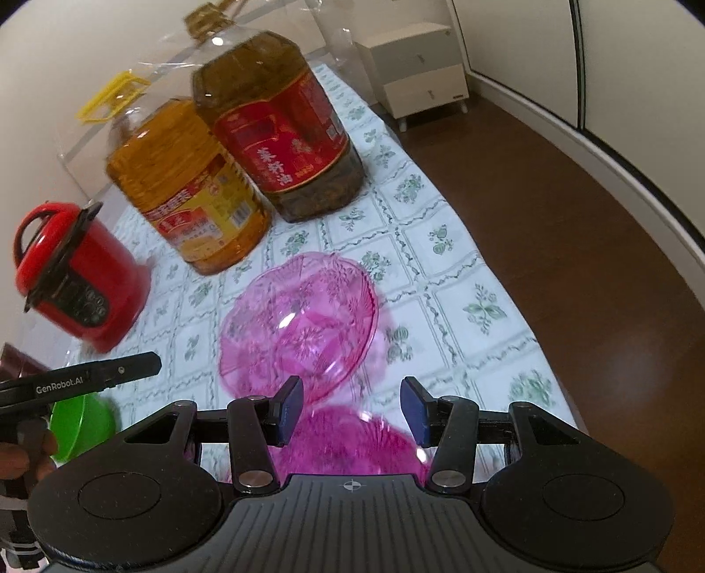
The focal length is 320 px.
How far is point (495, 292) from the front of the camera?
0.960 ft

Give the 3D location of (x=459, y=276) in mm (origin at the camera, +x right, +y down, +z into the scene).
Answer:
(111, -26, 322)

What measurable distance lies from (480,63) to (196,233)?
1691 mm

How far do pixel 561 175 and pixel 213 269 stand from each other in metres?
1.186

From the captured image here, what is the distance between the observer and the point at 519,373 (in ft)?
0.802

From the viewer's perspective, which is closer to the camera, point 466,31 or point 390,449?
point 390,449

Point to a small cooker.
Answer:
(83, 282)

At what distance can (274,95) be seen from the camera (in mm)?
315

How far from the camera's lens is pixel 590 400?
59.3 centimetres

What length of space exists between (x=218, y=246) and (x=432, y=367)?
352 millimetres

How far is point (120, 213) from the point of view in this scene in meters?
0.932

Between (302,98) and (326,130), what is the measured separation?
59 mm

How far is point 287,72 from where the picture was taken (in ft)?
1.010

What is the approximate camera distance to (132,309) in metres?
0.511

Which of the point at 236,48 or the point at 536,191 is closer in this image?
the point at 236,48

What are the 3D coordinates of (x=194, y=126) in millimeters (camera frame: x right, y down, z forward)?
(-206, -233, 357)

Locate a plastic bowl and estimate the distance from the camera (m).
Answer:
(81, 425), 0.314 m

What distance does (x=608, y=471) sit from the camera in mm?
47

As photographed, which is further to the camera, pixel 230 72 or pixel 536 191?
pixel 536 191
